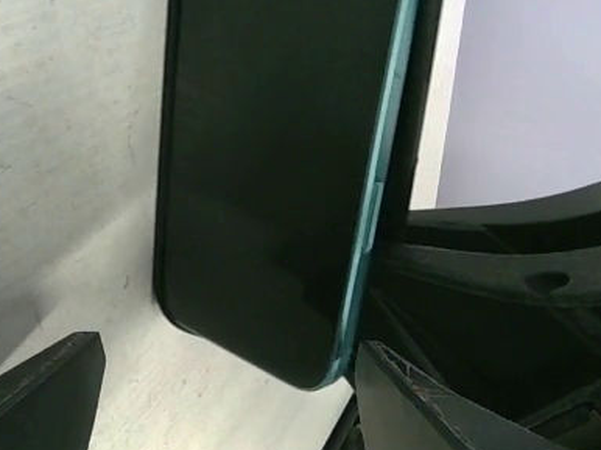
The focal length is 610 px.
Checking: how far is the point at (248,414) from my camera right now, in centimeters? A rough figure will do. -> 30 cm
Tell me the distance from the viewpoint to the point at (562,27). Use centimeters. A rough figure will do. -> 57 cm
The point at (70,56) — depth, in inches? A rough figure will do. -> 6 in
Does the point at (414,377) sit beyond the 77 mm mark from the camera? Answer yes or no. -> yes
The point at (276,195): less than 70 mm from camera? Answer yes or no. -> no
